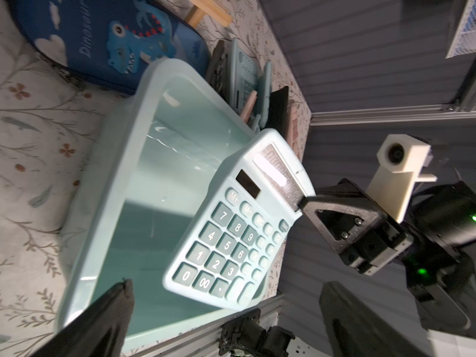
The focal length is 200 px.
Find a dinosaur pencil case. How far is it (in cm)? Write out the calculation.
Position in the image: (111, 40)
Opposite edges: (32, 46), (206, 46)
Apparent span = 206 − 32 = 174 px
True span ≈ 20.6 cm
Distance from the camera = focal length × true span / apparent span = 200 × 20.6 / 174 = 23.7 cm
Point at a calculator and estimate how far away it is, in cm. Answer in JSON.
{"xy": [235, 229], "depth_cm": 17.0}
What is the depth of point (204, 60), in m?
0.312
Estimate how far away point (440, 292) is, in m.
0.237
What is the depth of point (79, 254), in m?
0.126
